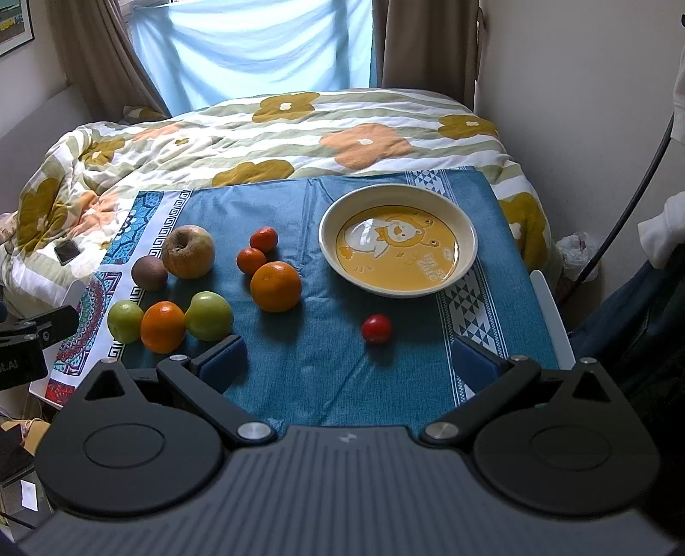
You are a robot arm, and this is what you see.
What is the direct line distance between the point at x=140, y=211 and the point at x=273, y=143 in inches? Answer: 23.6 in
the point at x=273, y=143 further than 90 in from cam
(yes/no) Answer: No
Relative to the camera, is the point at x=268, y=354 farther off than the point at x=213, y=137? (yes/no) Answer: No
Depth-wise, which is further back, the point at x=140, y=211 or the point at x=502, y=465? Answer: The point at x=140, y=211
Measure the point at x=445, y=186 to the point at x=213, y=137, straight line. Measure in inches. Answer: 38.5 in
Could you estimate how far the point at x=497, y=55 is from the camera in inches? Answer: 41.6 in
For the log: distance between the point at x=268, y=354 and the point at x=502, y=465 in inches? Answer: 12.3 in
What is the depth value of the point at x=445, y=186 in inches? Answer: 20.0 in
